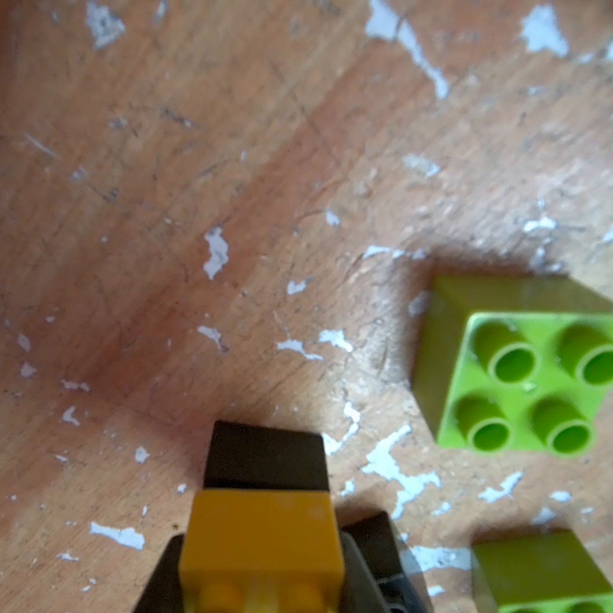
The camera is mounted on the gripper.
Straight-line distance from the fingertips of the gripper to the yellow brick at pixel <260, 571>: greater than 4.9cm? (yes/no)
No.
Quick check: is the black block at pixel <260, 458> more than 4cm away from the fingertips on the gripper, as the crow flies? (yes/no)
No.
